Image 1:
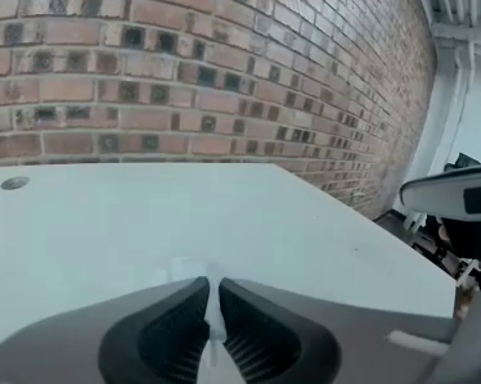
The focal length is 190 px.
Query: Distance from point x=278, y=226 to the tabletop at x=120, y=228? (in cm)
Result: 24.3 cm.
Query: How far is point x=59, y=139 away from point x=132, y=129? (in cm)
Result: 17.0 cm.
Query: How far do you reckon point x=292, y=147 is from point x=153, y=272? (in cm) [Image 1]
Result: 67.0 cm.
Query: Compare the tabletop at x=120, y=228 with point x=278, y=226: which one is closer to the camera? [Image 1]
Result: The tabletop at x=120, y=228.
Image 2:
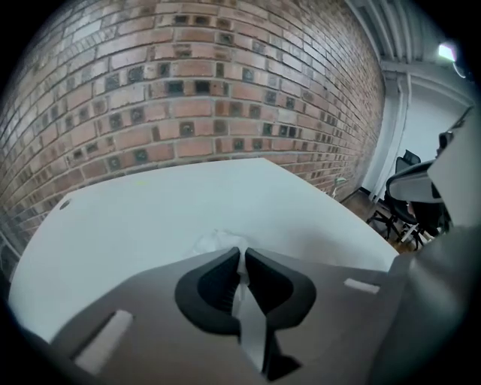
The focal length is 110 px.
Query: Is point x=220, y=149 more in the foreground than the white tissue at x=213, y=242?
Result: No.
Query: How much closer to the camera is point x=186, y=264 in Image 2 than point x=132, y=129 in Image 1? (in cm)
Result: 32.8 cm.
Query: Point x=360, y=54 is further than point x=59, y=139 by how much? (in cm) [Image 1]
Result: 42.6 cm.
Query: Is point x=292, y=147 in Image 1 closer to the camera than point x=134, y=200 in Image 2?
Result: No.
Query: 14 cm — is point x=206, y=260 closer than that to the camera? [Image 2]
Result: Yes.
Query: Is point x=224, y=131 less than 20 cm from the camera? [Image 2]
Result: No.
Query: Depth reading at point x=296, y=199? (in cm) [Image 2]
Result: 20.4 cm.
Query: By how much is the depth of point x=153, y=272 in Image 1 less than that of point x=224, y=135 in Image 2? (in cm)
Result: 16.5 cm.
